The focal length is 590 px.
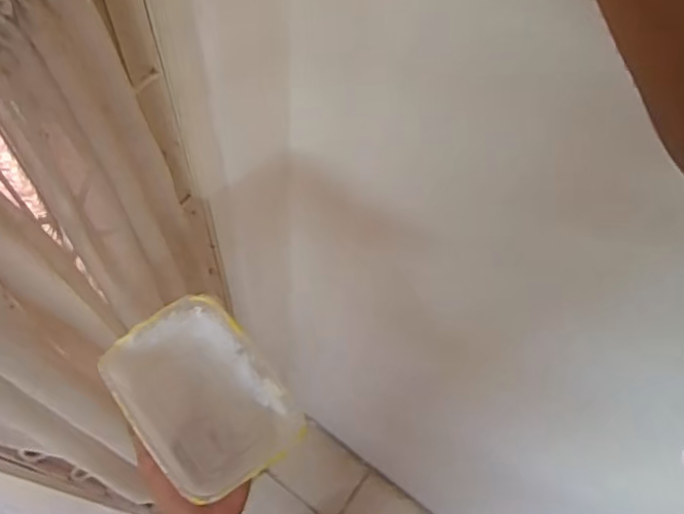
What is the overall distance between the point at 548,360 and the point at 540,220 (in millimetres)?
208

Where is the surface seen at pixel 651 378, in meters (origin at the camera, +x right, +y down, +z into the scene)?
(0.389, 0.152, 0.743)

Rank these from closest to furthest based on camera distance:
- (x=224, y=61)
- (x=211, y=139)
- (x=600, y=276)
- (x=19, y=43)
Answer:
(x=19, y=43)
(x=224, y=61)
(x=211, y=139)
(x=600, y=276)

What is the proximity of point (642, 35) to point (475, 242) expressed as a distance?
0.530 m

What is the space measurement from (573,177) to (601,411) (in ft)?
1.111

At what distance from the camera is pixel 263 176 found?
33.31 inches

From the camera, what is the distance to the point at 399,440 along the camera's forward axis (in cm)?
175.4

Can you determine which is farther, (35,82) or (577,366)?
(577,366)

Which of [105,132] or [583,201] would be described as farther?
[583,201]

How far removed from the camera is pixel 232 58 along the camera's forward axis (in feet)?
2.002

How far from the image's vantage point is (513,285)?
2.740ft

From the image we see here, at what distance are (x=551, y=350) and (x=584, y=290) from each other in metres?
0.108

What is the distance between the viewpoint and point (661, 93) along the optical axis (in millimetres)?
340

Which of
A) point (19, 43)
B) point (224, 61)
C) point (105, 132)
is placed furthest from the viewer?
point (224, 61)

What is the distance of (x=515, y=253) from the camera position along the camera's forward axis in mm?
820

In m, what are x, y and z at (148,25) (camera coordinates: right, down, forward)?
(-0.167, -0.200, 0.506)

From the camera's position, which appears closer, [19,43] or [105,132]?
[19,43]

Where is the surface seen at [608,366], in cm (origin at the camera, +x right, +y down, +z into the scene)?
(35.3, 14.4, 78.2)

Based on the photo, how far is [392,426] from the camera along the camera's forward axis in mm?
1704

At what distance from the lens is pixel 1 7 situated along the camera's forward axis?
34.9cm

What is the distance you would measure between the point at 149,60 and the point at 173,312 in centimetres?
23.8

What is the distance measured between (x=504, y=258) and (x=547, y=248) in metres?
0.062

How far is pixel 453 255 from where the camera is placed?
0.874 metres
